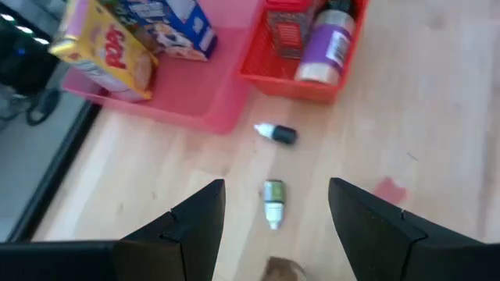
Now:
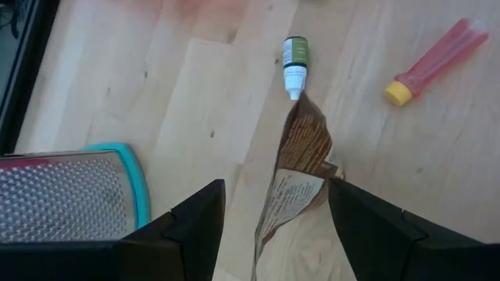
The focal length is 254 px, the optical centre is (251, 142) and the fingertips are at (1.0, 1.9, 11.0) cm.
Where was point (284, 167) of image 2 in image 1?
out of view
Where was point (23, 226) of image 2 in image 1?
out of view
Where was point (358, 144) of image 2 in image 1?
[326, 268]
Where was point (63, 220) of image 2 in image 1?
out of view
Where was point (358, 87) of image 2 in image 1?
[324, 215]
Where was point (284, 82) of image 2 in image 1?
[266, 214]
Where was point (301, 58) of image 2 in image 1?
[278, 197]
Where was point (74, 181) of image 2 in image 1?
out of view
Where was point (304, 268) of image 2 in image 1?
out of view
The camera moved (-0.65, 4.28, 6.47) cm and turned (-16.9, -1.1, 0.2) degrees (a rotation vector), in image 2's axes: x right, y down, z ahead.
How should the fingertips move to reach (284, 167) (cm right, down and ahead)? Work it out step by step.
In image 1: out of view, so can't triangulate
Estimated depth ≈ 11.5 cm
Right of the camera = (x − centre x) × depth / focal length = (284 − 251) × 11.5 / 254 = 1.5 cm
Down from the camera = (y − centre y) × depth / focal length = (167 − 142) × 11.5 / 254 = 1.1 cm
From the fingertips = (right, down, depth) − fingertips = (1.5, 1.1, 11.5) − (1.0, 1.9, 11.0) = (0.5, -0.8, 0.5) cm
Would the fingertips close on that exact spot? maybe
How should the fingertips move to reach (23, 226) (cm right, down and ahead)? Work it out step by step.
In image 1: out of view, so can't triangulate
Estimated depth ≈ 16.1 cm
Right of the camera ≈ -14.7 cm
Down from the camera ≈ 5.4 cm
From the fingertips = (right, down, depth) − fingertips = (-14.7, 5.4, 16.1) − (1.0, 1.9, 11.0) = (-15.7, 3.5, 5.1) cm
Would the fingertips close on that exact spot? no
